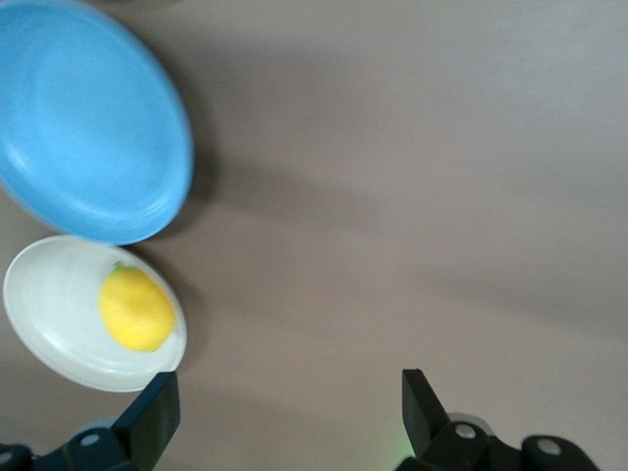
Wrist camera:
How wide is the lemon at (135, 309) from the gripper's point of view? Probably around 8 cm.
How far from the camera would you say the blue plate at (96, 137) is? It's about 33 cm away.
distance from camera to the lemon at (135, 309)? Roughly 36 cm.
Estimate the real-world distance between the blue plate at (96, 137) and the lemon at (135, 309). Best guess: 16 cm.
